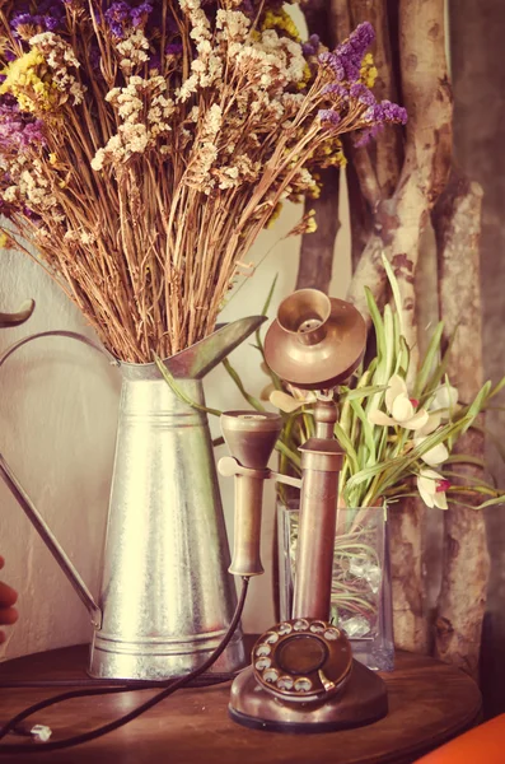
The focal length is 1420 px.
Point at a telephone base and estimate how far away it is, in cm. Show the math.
Location: (309, 714)
Opposite edges: (228, 709), (387, 702)
Size in the image = √((387 − 228)² + (709 − 702)²) = 159 px
Real size ≈ 10.9 cm
Distance = focal length × real size ÷ size in the image = 1420 × 10.9 ÷ 159 = 97.3 cm
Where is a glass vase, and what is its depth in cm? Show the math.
Location: (349, 580)
Opposite edges: (297, 502), (392, 669)
Size in the image = √((392 − 297)² + (669 − 502)²) = 192 px
Real size ≈ 15.3 cm
Distance = focal length × real size ÷ size in the image = 1420 × 15.3 ÷ 192 = 113.2 cm
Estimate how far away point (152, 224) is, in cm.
109.4
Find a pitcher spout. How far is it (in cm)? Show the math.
Location: (211, 349)
Opposite edges: (172, 374), (265, 316)
Size in the image = √((265 − 172)² + (374 − 316)²) = 110 px
Real size ≈ 8.6 cm
Distance = focal length × real size ÷ size in the image = 1420 × 8.6 ÷ 110 = 111.0 cm
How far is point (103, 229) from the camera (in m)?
1.081
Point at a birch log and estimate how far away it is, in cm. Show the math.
Location: (468, 382)
Opposite edges: (461, 176), (468, 672)
Size in the image = √((468 − 461)² + (672 − 176)²) = 496 px
Real size ≈ 44.5 cm
Distance = focal length × real size ÷ size in the image = 1420 × 44.5 ÷ 496 = 127.4 cm
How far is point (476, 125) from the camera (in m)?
1.269
